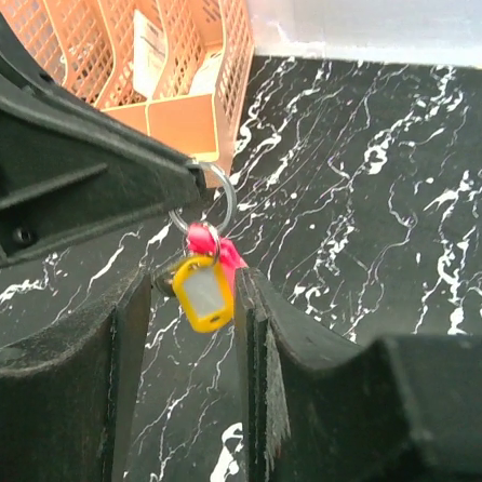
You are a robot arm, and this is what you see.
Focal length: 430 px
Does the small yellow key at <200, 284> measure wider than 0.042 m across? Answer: No
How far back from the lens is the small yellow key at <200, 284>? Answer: About 168 mm
